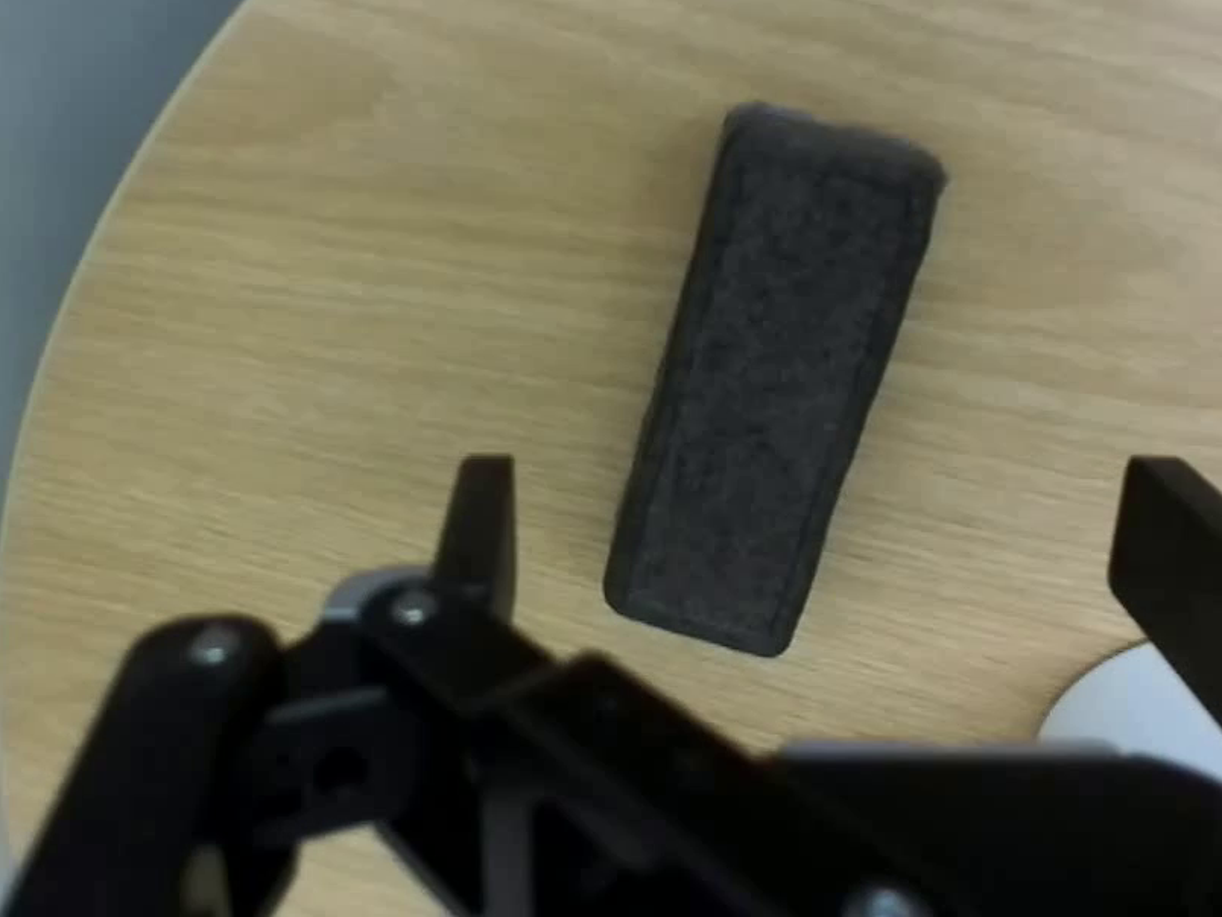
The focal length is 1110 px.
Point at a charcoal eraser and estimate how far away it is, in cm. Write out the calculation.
Pixel: (780, 385)
Opposite edges: (701, 639), (841, 124)
Apparent size = sqrt((841 - 701)^2 + (639 - 124)^2) = 534 px
True size: about 13.3 cm
Distance = focal length * true size / apparent size = 1110 * 13.3 / 534 = 27.6 cm
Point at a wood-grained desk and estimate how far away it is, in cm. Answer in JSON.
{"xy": [306, 307], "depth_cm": 30.8}
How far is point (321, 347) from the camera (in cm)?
31.1
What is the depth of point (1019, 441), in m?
0.28
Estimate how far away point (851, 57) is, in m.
0.26
